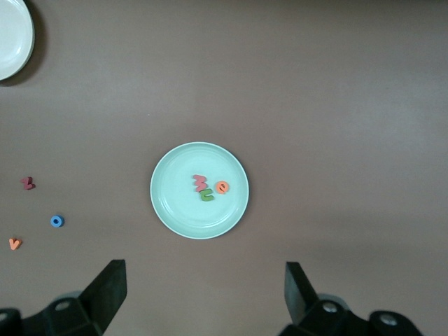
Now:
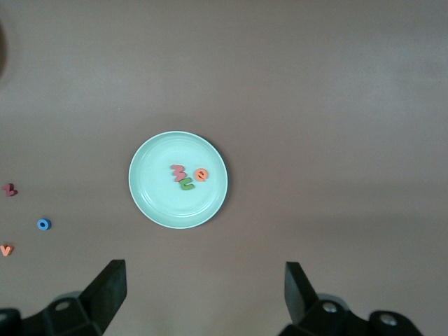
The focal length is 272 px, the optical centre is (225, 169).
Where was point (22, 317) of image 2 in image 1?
on the gripper
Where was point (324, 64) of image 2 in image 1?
[352, 93]
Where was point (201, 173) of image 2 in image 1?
[223, 185]
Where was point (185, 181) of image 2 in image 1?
[205, 192]
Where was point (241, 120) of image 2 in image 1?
[267, 138]
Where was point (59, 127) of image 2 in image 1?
[87, 127]
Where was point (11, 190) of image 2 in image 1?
[29, 183]
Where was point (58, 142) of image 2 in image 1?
[83, 141]
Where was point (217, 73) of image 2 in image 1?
[249, 91]
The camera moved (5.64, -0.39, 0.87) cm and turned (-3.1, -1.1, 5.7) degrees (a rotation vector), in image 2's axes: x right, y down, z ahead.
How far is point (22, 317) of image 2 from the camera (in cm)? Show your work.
Same point in image 1: it moves with the camera, so can't triangulate
Estimated depth ≈ 64.1 cm
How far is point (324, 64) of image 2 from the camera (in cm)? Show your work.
Same point in image 1: (352, 93)
Lens distortion: small
Corrected for the turn = (352, 93) rotated by (3.1, 1.1, -5.7) degrees = (352, 63)
Disparity in x = 352 − 324 = 28 px
Pixels from centre = 352 − 225 = 127 px
Depth = (focal length × move right − pixels from centre × move ahead) / disparity = (272 × 5.64 − 127 × 0.87) / 28 = (1534.08 − 110.49) / 28 = 1423.59 / 28 = 50.8 cm
